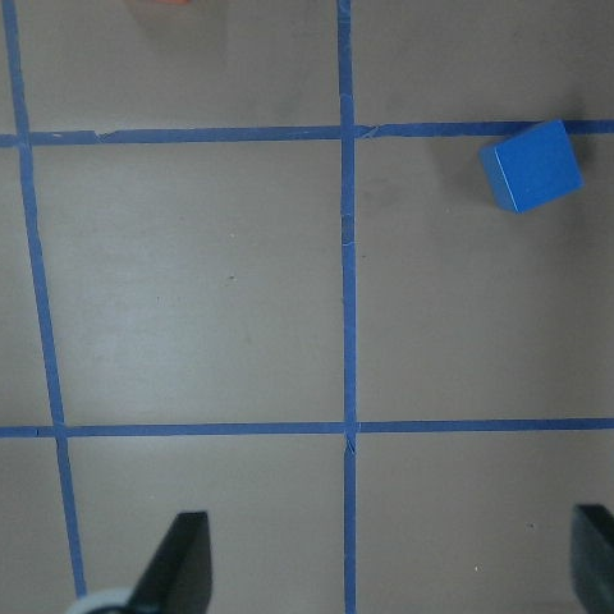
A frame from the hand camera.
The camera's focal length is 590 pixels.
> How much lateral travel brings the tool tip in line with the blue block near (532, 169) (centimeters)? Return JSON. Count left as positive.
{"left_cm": -11.6}
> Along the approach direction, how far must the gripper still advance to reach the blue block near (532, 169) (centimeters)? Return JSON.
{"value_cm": 25.9}
